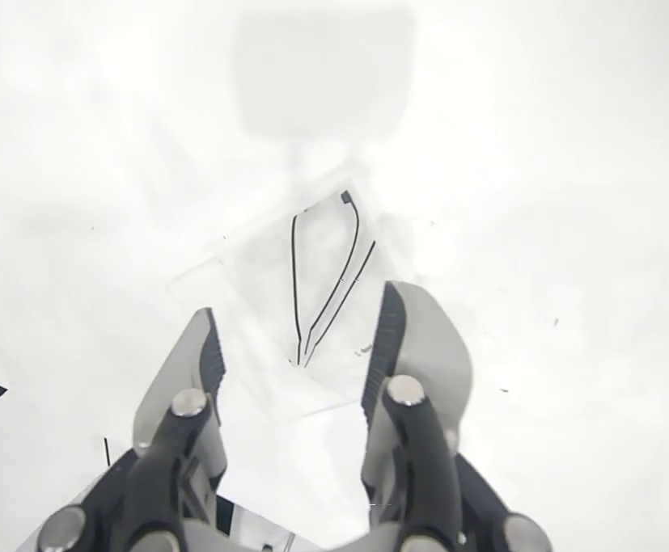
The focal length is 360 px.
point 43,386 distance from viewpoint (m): 0.248
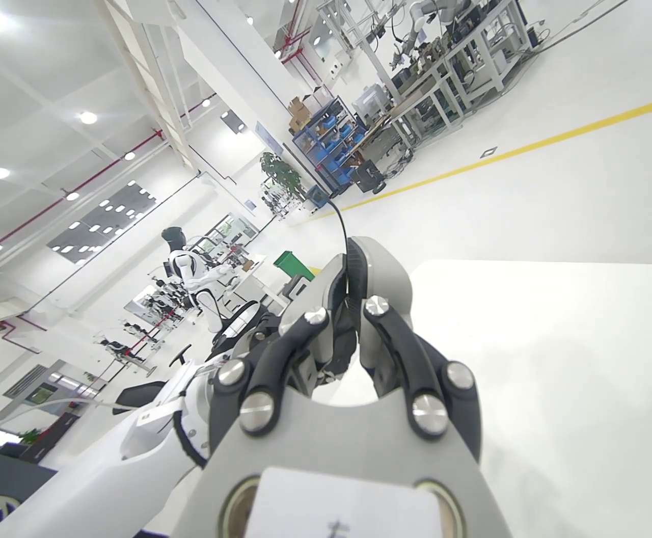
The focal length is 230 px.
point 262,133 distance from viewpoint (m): 4.883
